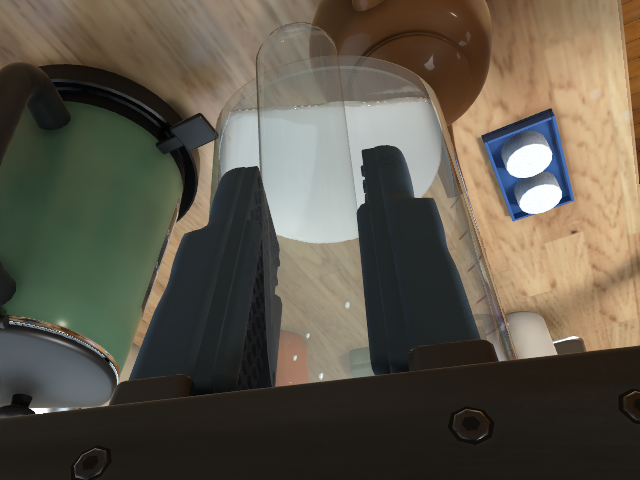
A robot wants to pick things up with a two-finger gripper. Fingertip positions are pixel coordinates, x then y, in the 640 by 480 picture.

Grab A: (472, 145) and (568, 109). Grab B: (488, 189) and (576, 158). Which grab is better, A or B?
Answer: B

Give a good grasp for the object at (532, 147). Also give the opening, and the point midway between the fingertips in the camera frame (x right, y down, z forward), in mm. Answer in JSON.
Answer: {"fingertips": [[486, 186], [576, 153]], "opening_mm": 83, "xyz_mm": [197, -65, 519]}

